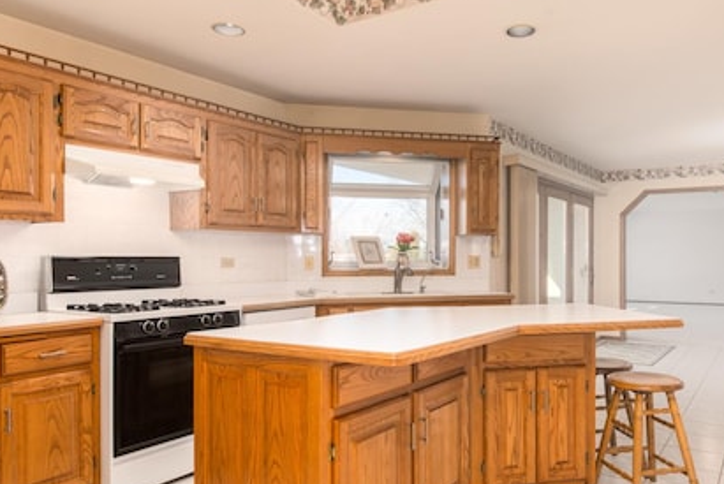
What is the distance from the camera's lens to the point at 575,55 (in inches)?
134

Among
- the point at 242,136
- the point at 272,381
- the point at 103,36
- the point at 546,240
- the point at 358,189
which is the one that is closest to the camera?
the point at 272,381

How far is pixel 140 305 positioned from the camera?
3.47m

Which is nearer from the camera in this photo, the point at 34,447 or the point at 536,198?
the point at 34,447

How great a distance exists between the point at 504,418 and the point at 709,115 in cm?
370

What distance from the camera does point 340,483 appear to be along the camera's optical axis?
1.82m

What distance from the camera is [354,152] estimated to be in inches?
180

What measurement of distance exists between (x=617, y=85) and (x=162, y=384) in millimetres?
3537

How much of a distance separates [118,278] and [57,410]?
3.37 feet

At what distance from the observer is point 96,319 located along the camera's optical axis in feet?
9.45

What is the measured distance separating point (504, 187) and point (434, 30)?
2.37m

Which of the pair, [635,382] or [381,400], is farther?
[635,382]

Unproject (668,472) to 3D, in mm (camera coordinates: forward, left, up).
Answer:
(2418, -1413, -1068)

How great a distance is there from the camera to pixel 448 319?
2.62m

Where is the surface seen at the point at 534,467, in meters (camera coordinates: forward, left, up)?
(2.52, -0.80, -1.05)

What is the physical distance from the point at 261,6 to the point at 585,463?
2.78m

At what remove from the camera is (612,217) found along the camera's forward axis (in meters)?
7.74

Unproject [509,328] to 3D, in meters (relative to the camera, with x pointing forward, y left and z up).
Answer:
(2.31, -0.62, -0.36)

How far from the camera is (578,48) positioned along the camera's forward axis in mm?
3293

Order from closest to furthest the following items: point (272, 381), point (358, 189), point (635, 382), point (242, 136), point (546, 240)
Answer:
point (272, 381) → point (635, 382) → point (242, 136) → point (358, 189) → point (546, 240)

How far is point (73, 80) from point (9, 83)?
298 mm

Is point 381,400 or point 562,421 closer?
point 381,400

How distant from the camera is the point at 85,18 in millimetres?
3250
